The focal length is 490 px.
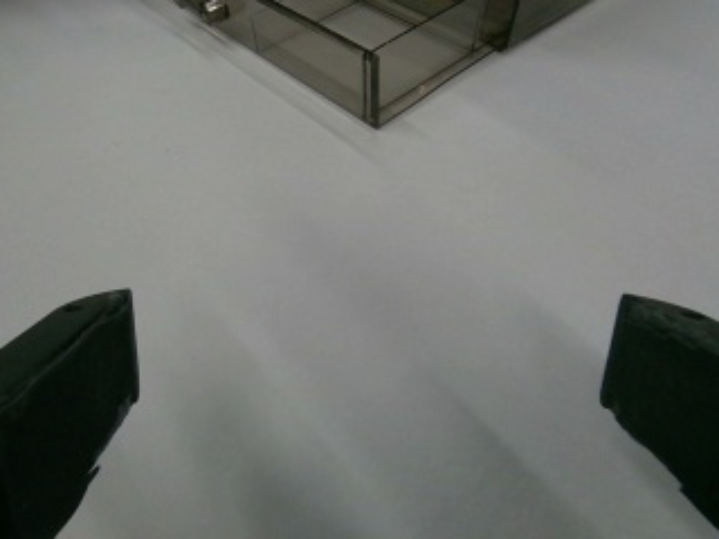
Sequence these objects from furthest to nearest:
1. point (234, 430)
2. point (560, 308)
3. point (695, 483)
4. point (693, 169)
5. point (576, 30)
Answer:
point (576, 30) → point (693, 169) → point (560, 308) → point (234, 430) → point (695, 483)

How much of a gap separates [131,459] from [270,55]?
0.173 meters

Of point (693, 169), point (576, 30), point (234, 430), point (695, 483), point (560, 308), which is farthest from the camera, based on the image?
point (576, 30)

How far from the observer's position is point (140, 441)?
4.71 inches

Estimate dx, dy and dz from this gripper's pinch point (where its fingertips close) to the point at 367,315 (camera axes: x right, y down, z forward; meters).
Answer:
(0.003, 0.005, 0.029)

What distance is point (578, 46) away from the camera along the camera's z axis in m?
0.223

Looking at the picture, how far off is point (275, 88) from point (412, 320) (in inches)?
4.87

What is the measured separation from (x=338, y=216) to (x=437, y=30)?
3.36 inches

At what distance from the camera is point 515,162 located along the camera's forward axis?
0.179m

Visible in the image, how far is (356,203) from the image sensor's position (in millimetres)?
168

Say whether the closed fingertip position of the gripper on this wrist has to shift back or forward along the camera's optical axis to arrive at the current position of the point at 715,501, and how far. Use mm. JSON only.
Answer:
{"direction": "back", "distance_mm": 37}

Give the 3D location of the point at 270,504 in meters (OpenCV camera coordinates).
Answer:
(-0.021, 0.055, 0.112)

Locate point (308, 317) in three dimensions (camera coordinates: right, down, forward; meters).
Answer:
(-0.015, 0.014, 0.141)

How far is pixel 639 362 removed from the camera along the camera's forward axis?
8.8cm

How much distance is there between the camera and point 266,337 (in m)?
0.137

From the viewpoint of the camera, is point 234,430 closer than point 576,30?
Yes

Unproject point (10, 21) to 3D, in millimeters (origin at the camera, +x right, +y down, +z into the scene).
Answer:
(-188, -134, 245)

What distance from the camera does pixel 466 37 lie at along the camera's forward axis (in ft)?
0.669

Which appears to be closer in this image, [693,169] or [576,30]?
[693,169]

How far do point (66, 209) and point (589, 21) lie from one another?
9.47 inches

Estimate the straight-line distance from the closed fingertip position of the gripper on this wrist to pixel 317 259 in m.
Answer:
0.044

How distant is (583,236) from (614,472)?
0.071 meters

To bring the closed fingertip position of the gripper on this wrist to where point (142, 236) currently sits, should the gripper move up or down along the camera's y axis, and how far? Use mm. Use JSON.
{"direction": "up", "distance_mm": 20}

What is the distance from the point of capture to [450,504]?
113mm

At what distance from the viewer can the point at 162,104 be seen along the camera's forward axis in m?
0.201

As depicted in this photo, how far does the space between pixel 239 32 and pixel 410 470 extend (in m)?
0.201

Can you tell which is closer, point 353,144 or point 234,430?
point 234,430
